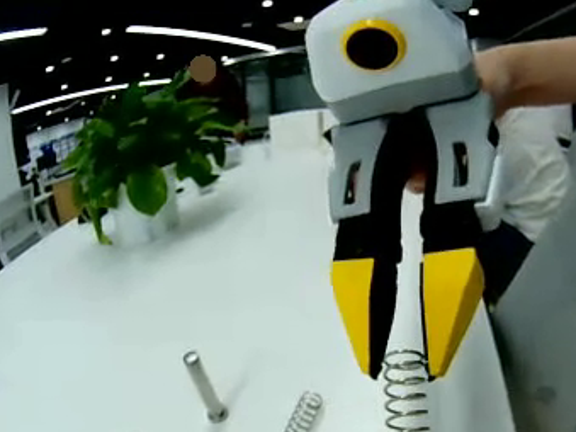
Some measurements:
Input: In this photo, does the surface at (541, 267) lie less than 12 cm from the point the shot was taken from? (Y/N)
Output: N
Input: Give me the depth of the surface at (114, 318). (Unit: centimetres) Number only.
Output: 42.1
Input: farther from camera: the surface at (199, 121) or the surface at (333, 174)?
Output: surface at (199, 121)
